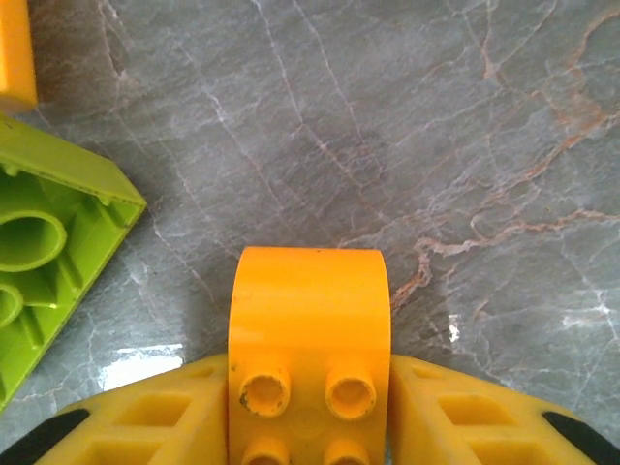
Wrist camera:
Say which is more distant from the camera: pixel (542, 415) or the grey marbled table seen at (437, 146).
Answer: grey marbled table seen at (437, 146)
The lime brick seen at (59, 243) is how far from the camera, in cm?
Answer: 7.2
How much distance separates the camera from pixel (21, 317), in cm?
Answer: 8.3
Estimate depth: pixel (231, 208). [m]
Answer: 0.089
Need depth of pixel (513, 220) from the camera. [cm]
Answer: 8.8
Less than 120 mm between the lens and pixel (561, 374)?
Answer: yes
